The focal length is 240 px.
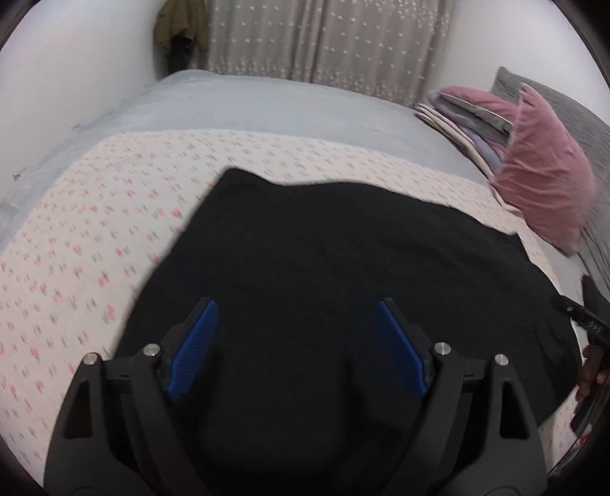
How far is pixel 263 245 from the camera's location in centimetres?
23.0

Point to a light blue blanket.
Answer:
(248,103)

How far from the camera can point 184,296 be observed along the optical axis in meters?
0.182

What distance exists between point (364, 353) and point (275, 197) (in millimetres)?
206

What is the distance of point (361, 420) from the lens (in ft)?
0.423

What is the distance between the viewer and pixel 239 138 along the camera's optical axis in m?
0.433

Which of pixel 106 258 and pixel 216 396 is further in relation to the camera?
pixel 106 258

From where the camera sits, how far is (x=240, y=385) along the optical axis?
0.140 meters

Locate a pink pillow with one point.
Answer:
(545, 172)

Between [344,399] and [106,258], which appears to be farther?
[106,258]

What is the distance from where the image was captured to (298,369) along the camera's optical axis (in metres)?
0.155

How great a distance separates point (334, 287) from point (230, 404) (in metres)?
0.136

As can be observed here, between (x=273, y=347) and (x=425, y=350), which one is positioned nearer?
(x=425, y=350)

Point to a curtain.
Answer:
(324, 38)

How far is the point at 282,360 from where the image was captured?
0.158 metres

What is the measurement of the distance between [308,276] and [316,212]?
9.5cm

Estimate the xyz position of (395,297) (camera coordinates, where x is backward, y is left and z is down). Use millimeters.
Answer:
(-210, -97, 50)

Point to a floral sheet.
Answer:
(95,237)

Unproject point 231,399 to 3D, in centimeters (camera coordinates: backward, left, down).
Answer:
(-13.2, 4.5, 10.6)

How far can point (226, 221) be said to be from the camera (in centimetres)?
24.8

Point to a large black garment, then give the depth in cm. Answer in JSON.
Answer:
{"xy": [343, 260], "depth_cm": 23.4}

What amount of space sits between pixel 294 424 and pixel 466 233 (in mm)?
344
